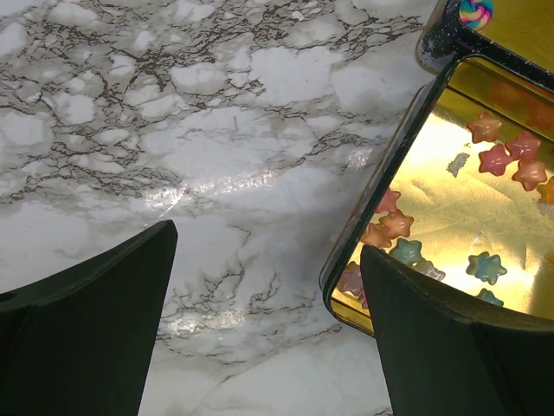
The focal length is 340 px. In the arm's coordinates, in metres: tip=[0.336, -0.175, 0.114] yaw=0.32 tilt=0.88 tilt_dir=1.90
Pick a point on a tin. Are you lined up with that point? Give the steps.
Tin: pixel (346, 251)
Going straight down, the gripper lands at: (272, 238)
Offset right in the image ≈ 0.045 m
Offset up in the image ≈ -0.004 m
Image right, in the arm's axes = (cos(yaw), sin(yaw)) = (cos(0.32), sin(0.32)) = (0.949, 0.315)
Image up, in the arm's axes = (-sin(yaw), cos(yaw)) = (-0.315, 0.949)
Move = offset right · image right + offset up · image up = 0.045 · (0.949, 0.315) + (-0.004) · (-0.315, 0.949) = (0.044, 0.010) m
New position = tip + move = (0.336, -0.175) + (0.044, 0.010) = (0.380, -0.165) m
Distance to move = √(0.044² + 0.010²) = 0.045 m
Lined up (within 0.02 m)? 0.045 ≥ 0.02, so no
